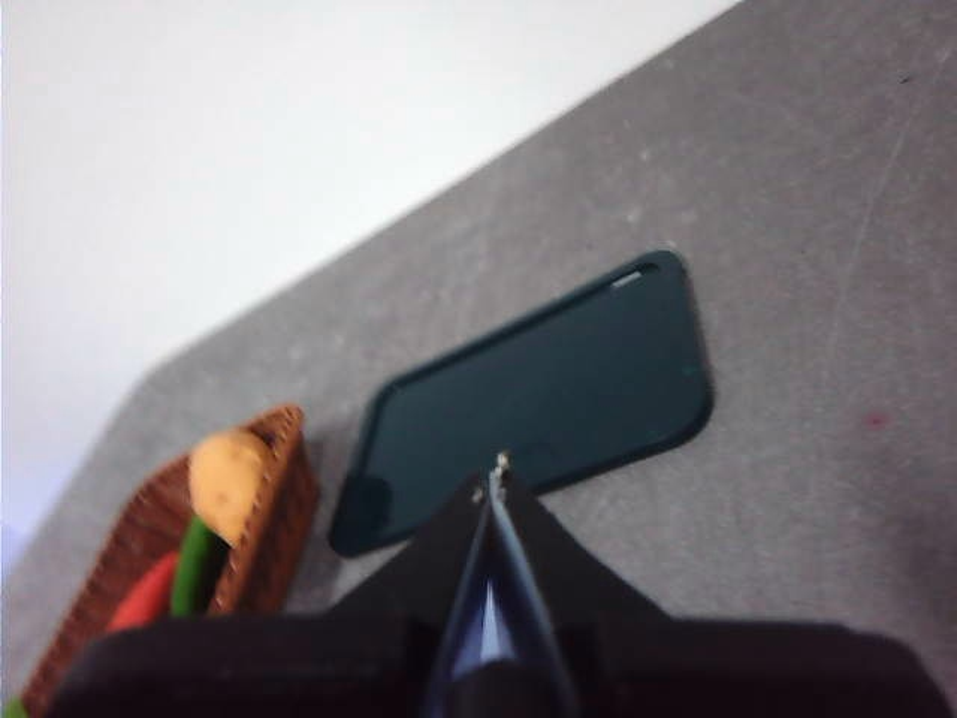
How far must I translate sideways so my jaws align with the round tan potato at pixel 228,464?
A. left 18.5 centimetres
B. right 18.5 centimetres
A
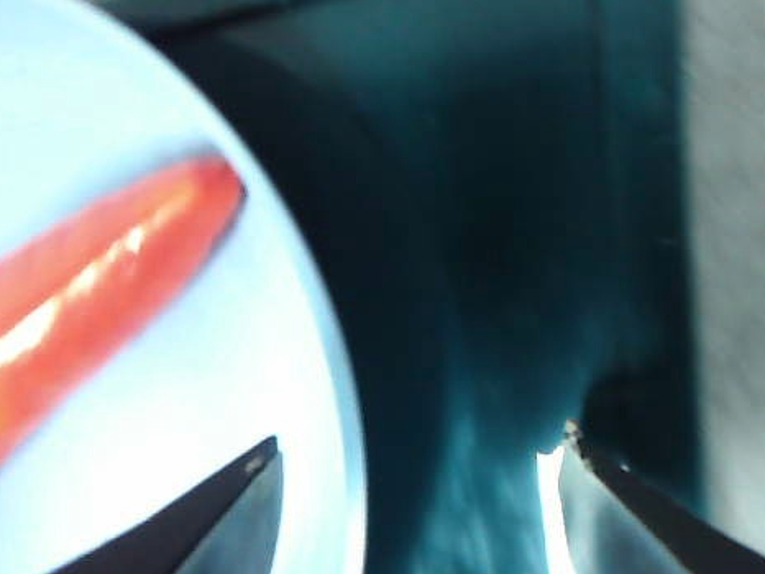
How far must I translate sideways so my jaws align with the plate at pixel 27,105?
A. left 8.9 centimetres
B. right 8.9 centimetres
A
